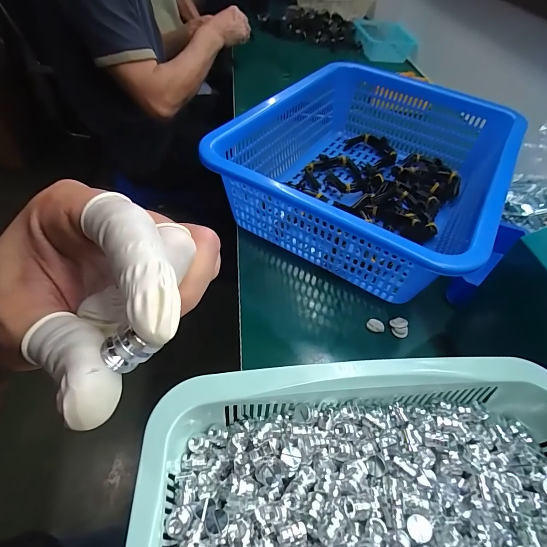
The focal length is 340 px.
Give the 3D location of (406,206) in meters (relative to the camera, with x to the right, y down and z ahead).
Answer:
(0.219, -0.110, 0.559)

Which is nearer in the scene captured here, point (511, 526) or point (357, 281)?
point (511, 526)

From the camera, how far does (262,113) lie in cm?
50.3

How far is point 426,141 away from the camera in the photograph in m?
0.66

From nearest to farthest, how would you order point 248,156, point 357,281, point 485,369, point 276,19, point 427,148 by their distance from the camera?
1. point 485,369
2. point 357,281
3. point 248,156
4. point 427,148
5. point 276,19

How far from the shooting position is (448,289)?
45.8cm

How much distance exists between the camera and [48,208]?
0.396 feet

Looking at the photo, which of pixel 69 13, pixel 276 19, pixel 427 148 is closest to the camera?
pixel 427 148

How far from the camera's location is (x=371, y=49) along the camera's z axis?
105.5 centimetres

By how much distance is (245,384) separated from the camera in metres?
0.25

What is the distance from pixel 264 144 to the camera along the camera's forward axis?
53.9 cm

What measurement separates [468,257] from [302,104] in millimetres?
411

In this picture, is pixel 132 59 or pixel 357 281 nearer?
pixel 357 281

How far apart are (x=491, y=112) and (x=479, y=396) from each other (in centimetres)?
52.7

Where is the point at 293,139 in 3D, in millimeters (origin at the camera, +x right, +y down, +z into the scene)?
(37, -246, 625)

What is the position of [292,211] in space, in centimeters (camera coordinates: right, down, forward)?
(2.3, -7.5, 41.6)

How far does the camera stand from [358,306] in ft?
1.54

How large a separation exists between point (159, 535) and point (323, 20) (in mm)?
1391

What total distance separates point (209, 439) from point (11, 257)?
0.600 feet

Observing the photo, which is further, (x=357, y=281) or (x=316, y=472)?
(x=357, y=281)

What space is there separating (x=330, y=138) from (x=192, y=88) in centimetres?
34.1

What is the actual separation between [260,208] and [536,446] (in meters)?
0.37

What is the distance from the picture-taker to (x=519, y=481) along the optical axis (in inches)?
9.45
